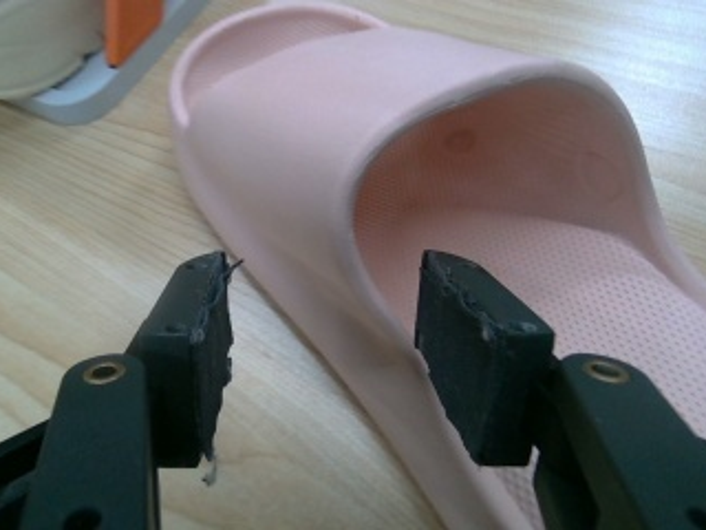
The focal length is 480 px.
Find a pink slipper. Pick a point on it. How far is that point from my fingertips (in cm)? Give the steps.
Where the fingertips would meet: at (323, 292), depth: about 11.2 cm
Pink slipper: at (382, 142), depth: about 9.1 cm
Forward = object depth - fingertip depth = 9.1 - 11.2 = -2.1 cm
Right of the fingertips: about 1.0 cm
Down from the fingertips: about -3.0 cm
Straight-line distance = sqrt(forward^2 + right^2 + down^2) = sqrt((-2.1)^2 + 1.0^2 + (-3.0)^2) = 3.8 cm
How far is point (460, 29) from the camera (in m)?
0.225
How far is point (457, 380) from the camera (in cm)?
8.3
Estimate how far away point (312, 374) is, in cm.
15.7
